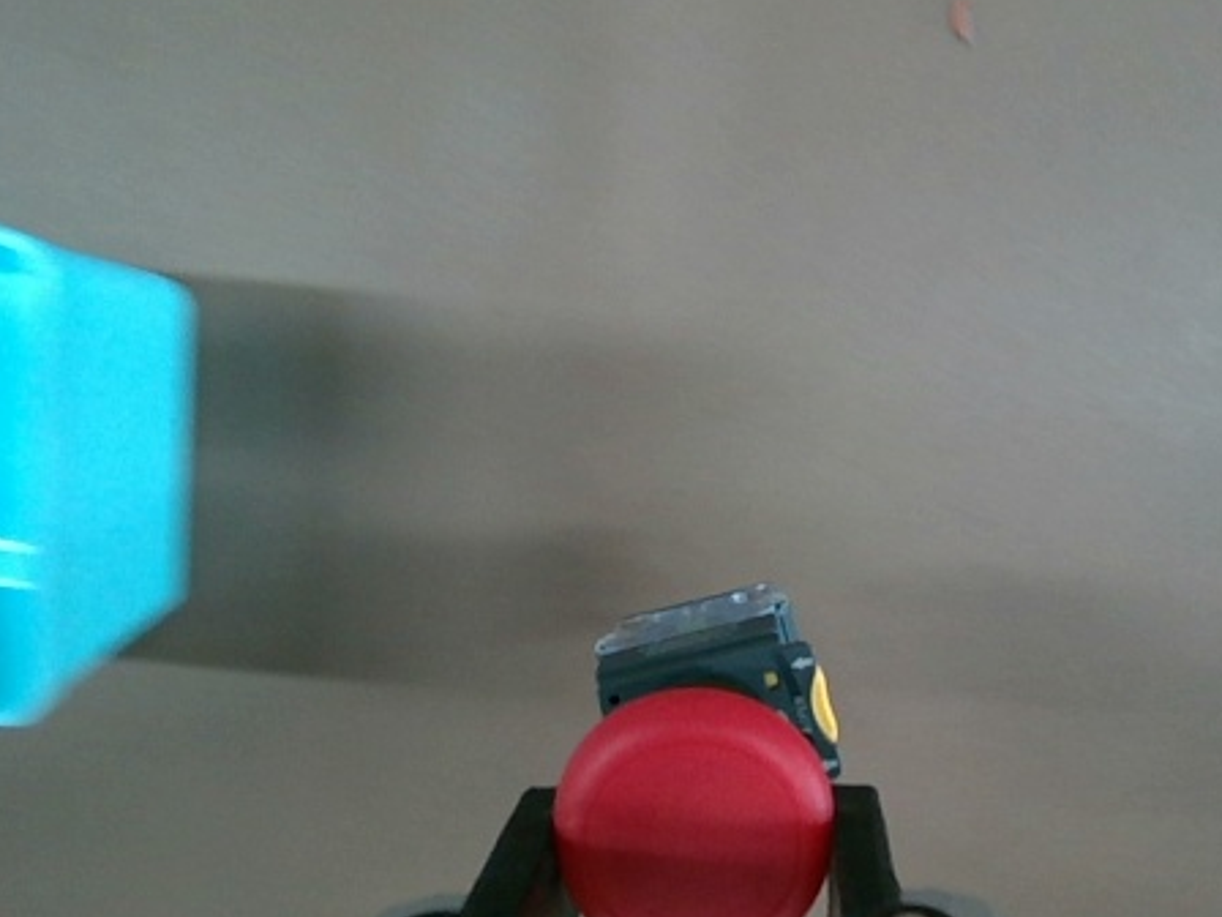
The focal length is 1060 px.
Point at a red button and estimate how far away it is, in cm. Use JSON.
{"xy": [694, 798], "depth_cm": 14.0}
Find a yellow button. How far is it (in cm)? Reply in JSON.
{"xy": [822, 694], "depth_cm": 18.7}
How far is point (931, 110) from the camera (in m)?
0.286
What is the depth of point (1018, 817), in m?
0.312
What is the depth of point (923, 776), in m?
0.310
